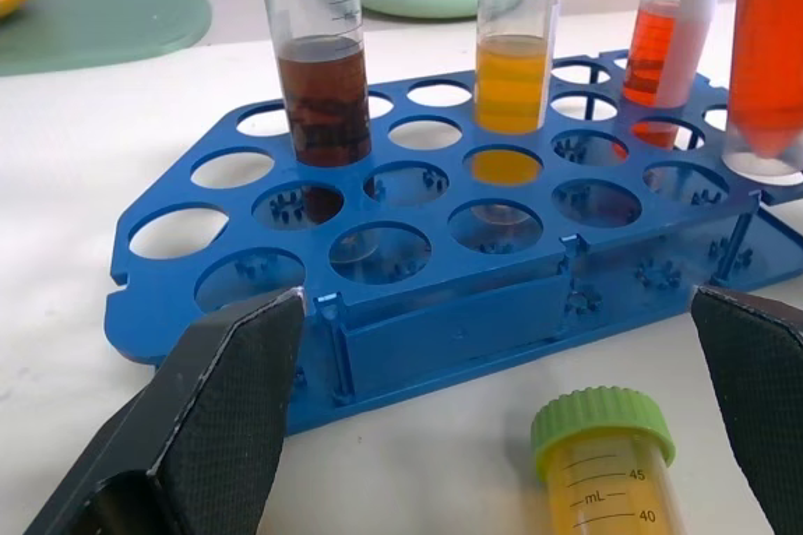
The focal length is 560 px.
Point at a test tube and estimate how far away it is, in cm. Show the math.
Pixel: (601, 440)
Edge pixels: (550, 508), (669, 484)
Size in the image = √((669 − 550)² + (508 − 484)²) = 121 px
Actual size ≈ 2.8 cm
Distance = focal length × actual size / size in the image = 560 × 2.8 / 121 = 13.0 cm
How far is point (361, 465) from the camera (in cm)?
15.1
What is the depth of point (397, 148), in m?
0.203
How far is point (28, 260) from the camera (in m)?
0.215
